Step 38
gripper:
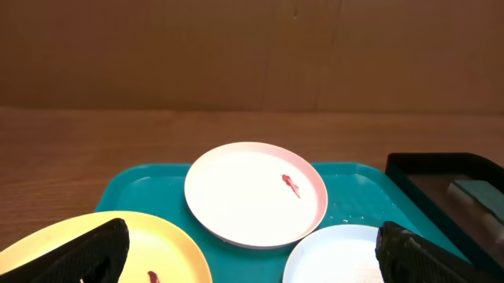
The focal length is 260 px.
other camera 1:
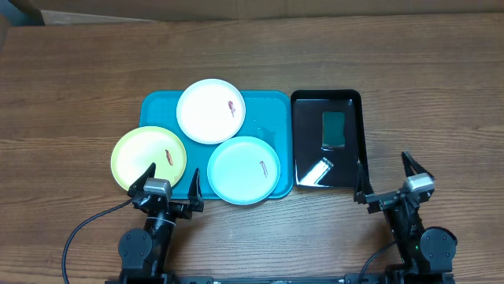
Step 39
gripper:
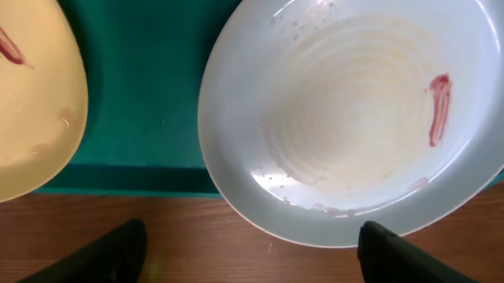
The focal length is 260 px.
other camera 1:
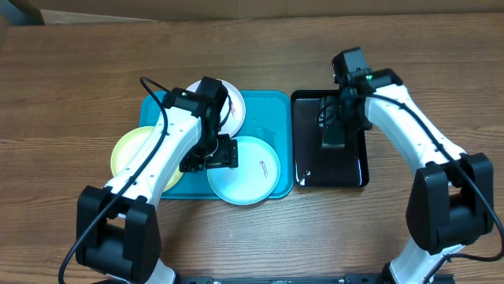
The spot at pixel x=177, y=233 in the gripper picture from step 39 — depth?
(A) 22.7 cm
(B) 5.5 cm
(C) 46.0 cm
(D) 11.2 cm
A

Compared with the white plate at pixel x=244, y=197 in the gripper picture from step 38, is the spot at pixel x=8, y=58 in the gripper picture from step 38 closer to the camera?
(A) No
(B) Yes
A

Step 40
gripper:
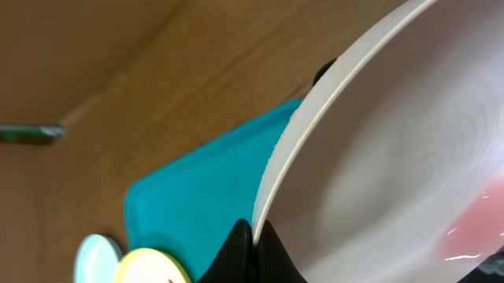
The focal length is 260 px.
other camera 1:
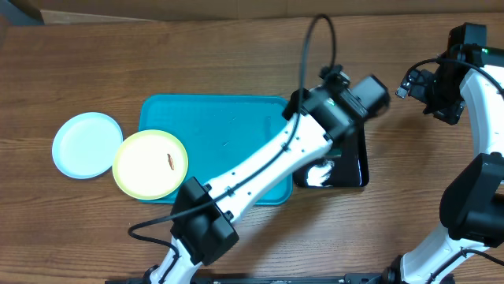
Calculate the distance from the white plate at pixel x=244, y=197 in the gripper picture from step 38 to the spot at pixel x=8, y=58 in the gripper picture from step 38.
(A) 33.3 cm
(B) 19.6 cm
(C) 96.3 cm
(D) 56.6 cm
D

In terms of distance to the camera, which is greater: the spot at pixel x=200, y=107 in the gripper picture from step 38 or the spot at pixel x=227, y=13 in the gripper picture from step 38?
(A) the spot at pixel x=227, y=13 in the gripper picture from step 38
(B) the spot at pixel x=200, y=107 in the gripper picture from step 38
B

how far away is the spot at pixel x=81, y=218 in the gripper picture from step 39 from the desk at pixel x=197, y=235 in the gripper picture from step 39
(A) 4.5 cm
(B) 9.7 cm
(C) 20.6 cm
B

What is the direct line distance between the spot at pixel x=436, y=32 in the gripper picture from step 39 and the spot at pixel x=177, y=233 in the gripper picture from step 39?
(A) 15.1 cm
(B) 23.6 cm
B

